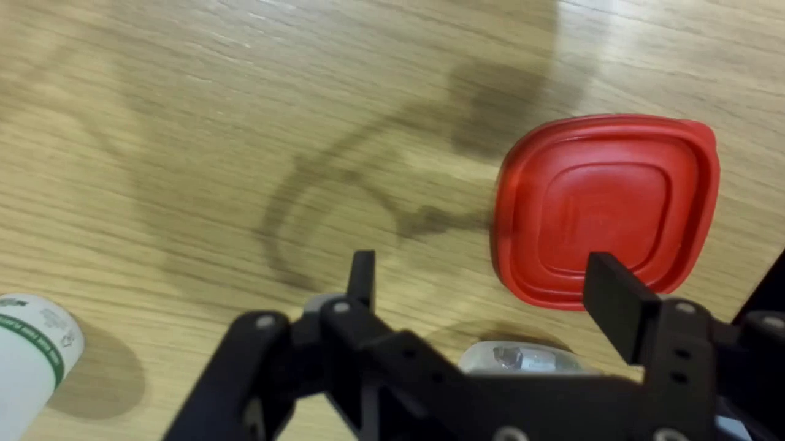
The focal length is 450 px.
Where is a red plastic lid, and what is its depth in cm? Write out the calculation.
Position in the image: (607, 209)
Opposite edges: (493, 213), (713, 213)
Apparent size = 713 - 493 = 220 px
True size ≈ 11.6 cm
Depth = focal length × true size / apparent size = 450 × 11.6 / 220 = 23.7 cm
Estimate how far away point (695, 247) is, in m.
0.25
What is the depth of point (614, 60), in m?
0.22
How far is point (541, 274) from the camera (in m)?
0.26
